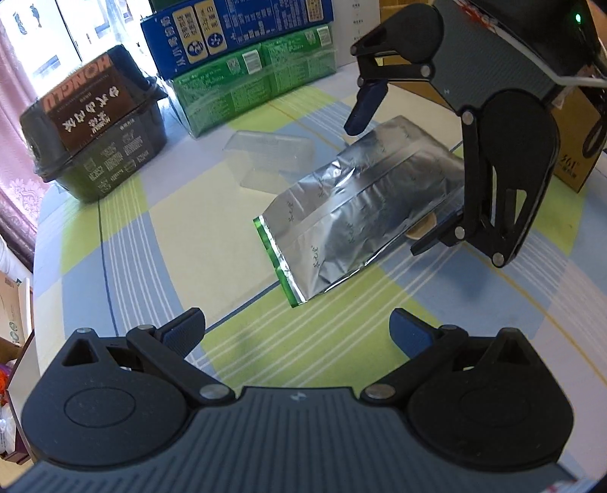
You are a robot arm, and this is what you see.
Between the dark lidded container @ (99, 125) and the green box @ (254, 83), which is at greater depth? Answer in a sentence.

Measured from the camera, the farther of the dark lidded container @ (99, 125) and the green box @ (254, 83) is the green box.

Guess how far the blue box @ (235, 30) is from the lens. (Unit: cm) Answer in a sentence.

The estimated depth of the blue box @ (235, 30) from the camera is 28.5 centimeters.

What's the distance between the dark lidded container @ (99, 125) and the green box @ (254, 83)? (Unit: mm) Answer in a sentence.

A straight line from the dark lidded container @ (99, 125) to the green box @ (254, 83) would be 215 millimeters long.

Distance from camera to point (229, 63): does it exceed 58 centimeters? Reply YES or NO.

NO

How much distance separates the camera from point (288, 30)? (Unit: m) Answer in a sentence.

Point (288, 30) lies at roughly 0.324 meters from the camera.

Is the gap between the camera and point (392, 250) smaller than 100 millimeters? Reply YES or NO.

NO

